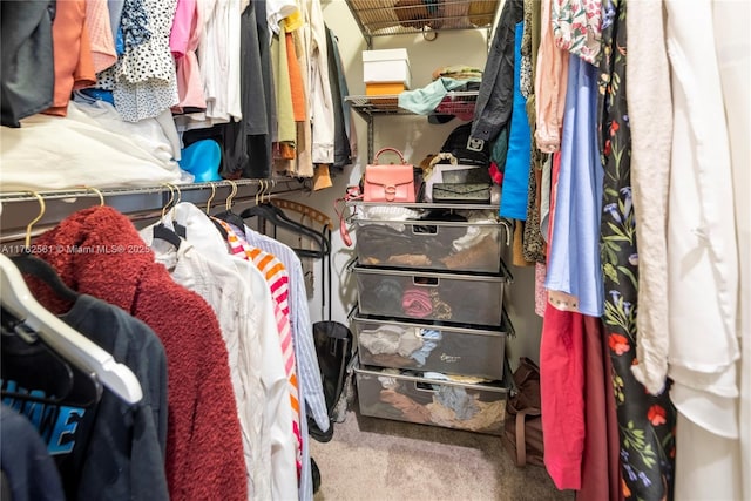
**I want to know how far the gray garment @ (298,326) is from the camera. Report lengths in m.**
It's about 1.25 meters away.

